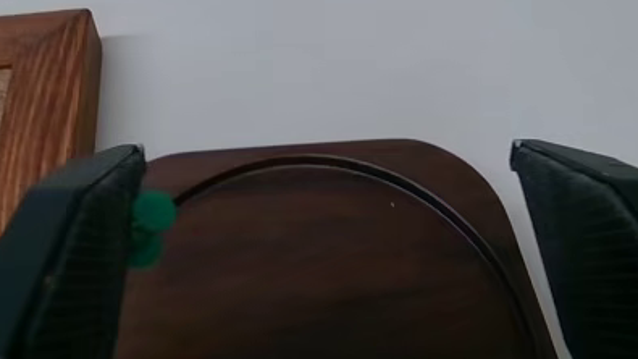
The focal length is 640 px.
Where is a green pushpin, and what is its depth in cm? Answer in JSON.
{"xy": [147, 225], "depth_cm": 9.6}
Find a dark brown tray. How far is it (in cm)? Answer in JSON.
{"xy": [338, 270], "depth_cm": 13.8}
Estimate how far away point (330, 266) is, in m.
0.139
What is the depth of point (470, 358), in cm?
12.6
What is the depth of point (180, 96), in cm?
17.9
